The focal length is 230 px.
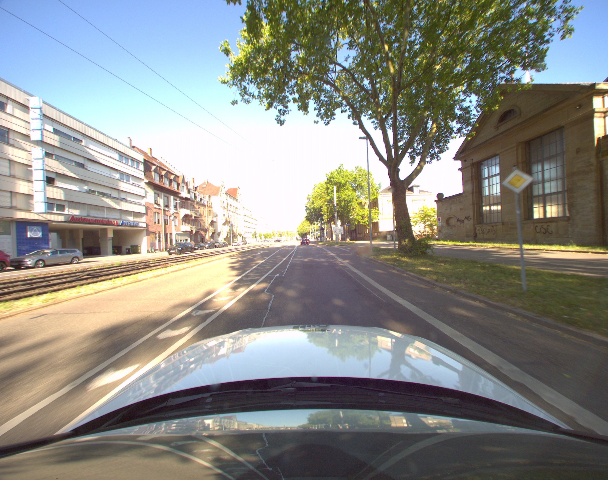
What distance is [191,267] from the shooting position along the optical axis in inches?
479

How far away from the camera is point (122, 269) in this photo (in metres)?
14.2

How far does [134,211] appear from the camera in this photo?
3483 cm

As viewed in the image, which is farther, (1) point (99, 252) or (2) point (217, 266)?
(1) point (99, 252)

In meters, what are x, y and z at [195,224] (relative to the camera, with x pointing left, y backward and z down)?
(27.33, -55.40, -3.41)

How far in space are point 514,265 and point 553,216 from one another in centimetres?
1016

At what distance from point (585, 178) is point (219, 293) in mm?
18593

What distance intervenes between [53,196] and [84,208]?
12.3ft

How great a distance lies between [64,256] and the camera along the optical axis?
791 inches

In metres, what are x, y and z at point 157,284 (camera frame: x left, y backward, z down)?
(5.20, -7.87, 1.56)

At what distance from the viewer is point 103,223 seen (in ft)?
95.6

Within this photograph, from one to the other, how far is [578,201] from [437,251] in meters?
7.29

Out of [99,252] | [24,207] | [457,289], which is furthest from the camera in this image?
[99,252]

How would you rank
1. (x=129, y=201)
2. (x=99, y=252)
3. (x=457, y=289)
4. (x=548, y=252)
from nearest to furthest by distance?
1. (x=457, y=289)
2. (x=548, y=252)
3. (x=99, y=252)
4. (x=129, y=201)

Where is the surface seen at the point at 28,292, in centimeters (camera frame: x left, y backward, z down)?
(988, -802, 187)

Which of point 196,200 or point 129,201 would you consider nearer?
point 129,201

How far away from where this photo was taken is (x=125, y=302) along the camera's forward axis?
5.62m

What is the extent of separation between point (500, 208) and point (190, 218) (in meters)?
54.8

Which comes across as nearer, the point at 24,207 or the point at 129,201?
the point at 24,207

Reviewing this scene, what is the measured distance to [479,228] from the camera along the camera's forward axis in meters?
19.2

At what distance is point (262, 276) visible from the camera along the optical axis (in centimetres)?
920

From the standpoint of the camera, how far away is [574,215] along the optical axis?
1253 centimetres

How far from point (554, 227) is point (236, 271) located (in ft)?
60.4
